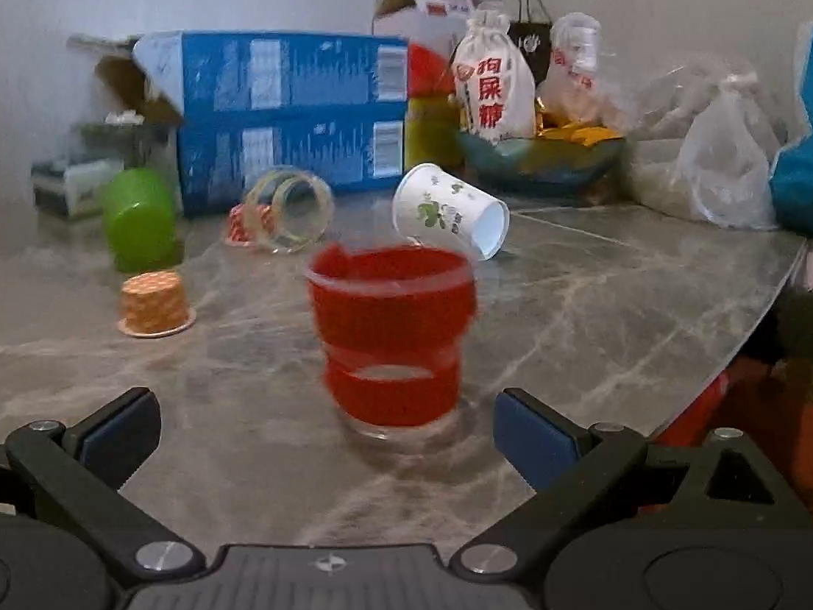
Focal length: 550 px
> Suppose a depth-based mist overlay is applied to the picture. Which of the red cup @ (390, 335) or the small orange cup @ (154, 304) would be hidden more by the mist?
the small orange cup
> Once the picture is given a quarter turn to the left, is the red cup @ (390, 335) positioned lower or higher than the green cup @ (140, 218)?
higher
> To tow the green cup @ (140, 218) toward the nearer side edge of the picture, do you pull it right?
no
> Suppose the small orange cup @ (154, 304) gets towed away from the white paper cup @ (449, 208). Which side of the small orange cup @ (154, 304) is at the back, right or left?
right
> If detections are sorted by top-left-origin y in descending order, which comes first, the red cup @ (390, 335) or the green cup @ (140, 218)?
the red cup
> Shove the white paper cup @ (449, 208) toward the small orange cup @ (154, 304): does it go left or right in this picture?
left
